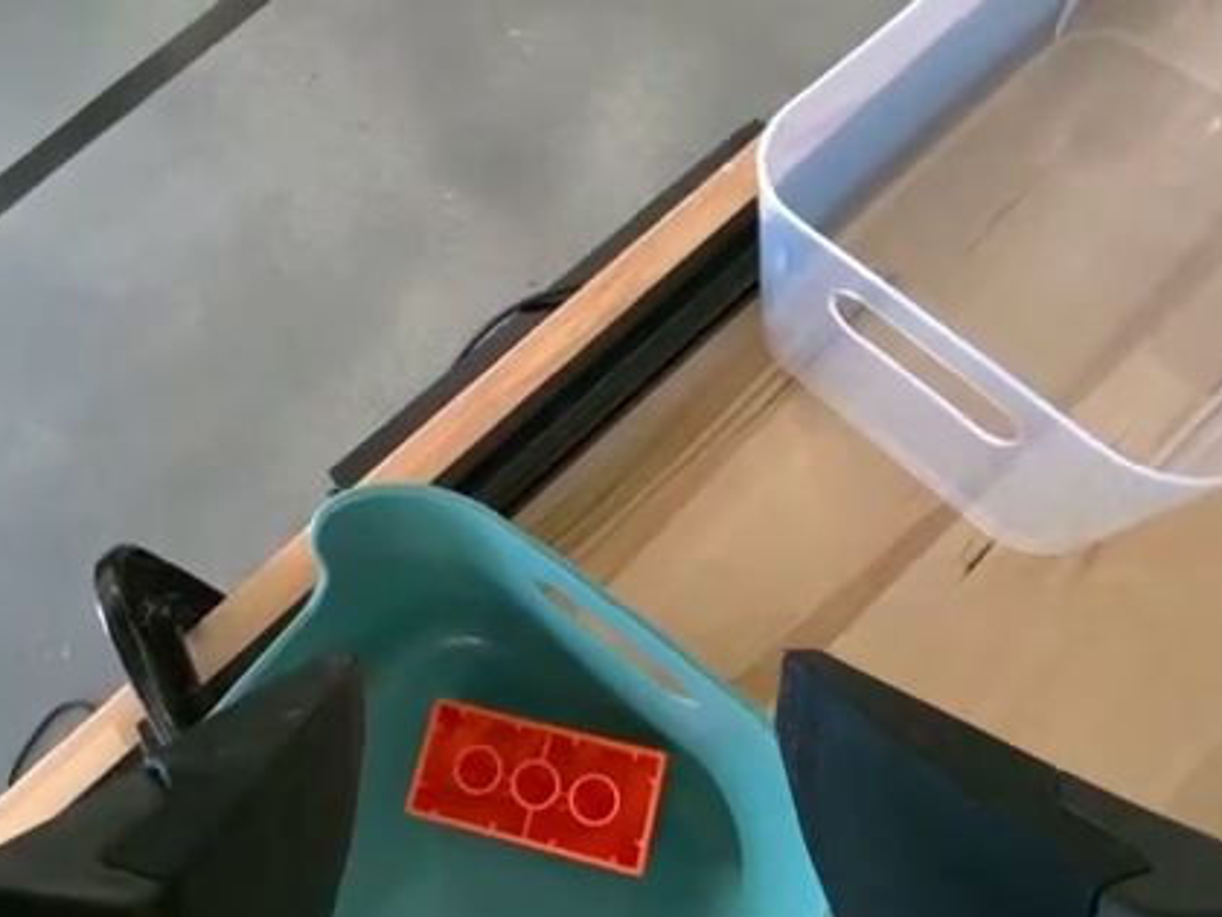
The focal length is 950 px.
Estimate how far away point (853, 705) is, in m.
0.089
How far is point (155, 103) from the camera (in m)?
1.535
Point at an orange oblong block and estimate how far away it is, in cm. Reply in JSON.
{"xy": [551, 787], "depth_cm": 25.5}
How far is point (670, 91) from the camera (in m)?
1.383
